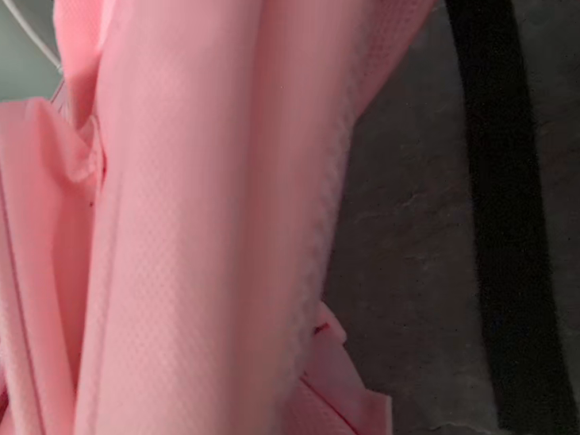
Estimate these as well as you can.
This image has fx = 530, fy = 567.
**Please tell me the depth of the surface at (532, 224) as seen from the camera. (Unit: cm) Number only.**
25.4

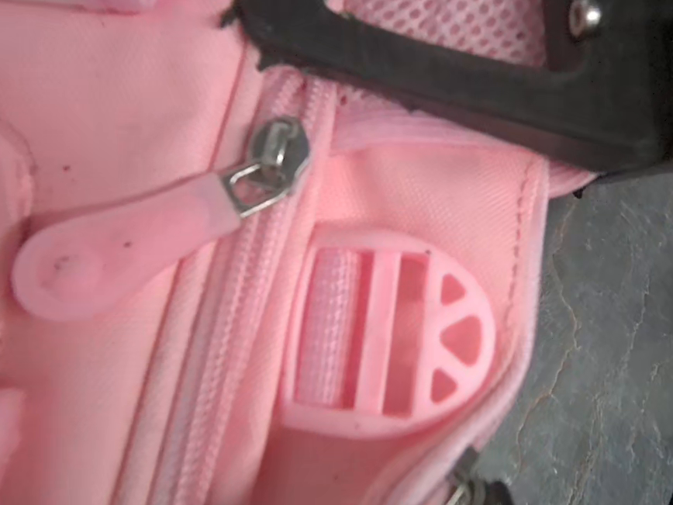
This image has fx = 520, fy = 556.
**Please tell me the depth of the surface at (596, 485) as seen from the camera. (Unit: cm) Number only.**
26.1

